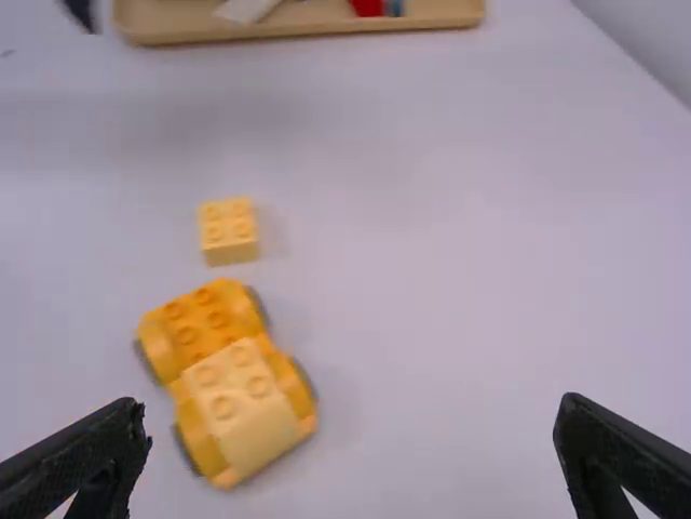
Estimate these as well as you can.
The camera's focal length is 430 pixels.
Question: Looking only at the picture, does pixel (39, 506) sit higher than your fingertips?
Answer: No.

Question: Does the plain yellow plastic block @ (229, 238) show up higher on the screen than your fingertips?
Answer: Yes.

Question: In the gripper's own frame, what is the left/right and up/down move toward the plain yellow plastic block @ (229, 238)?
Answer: Move 70 millimetres to the left and 22 millimetres down.

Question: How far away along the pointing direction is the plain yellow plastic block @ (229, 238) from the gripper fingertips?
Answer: About 159 millimetres.

